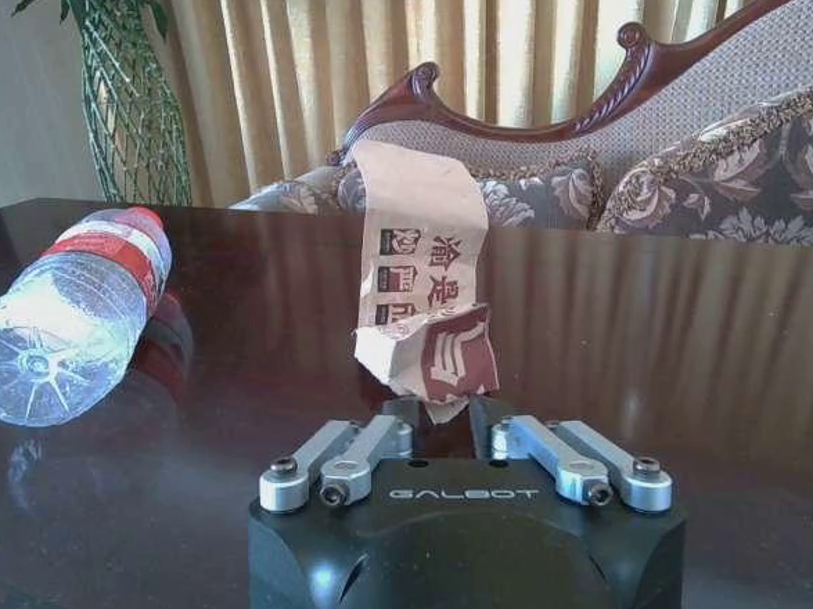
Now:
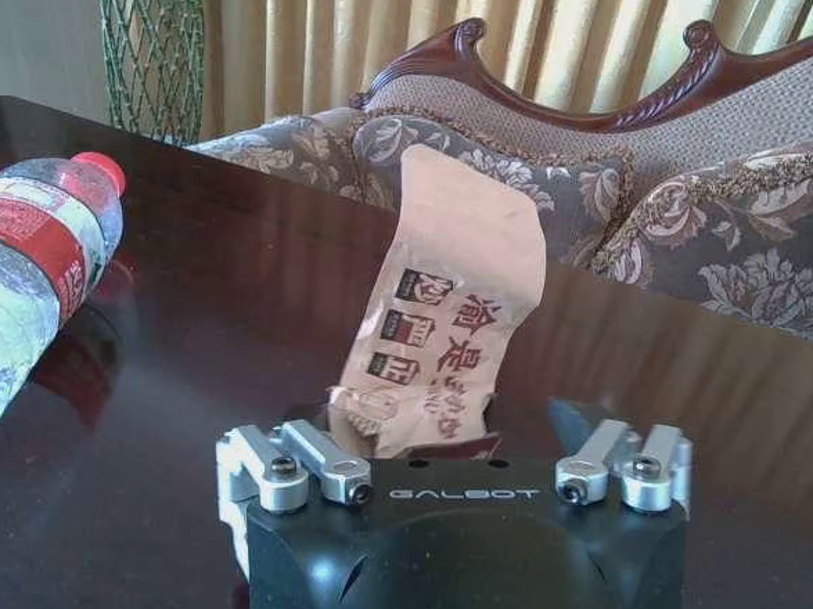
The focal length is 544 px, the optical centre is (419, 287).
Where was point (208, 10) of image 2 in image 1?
[183, 106]
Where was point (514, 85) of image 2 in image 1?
[475, 115]
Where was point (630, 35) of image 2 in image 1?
[572, 50]
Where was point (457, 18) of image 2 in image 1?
[411, 67]
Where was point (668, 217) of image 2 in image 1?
[640, 201]
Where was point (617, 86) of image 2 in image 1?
[570, 98]
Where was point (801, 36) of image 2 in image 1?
[725, 17]
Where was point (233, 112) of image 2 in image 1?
[220, 194]
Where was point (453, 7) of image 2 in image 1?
[406, 60]
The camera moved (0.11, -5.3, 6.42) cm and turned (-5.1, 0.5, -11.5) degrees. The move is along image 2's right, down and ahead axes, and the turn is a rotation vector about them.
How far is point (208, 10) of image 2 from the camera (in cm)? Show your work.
Same point in image 1: (183, 106)
Lens distortion: small
With the camera's turn undone = (183, 106) rotated by (5.1, -0.5, 11.5) degrees = (216, 3)
Shift in x = 216 - 208 = 8 px, too small to triangulate
Depth ≈ 232.2 cm
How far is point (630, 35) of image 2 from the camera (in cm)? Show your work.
Same point in image 1: (572, 50)
Lens distortion: small
With the camera's turn undone = (572, 50) rotated by (5.1, -0.5, 11.5) degrees = (624, 28)
Shift in y = 28 - 35 = -7 px, too small to triangulate
Depth ≈ 176.6 cm
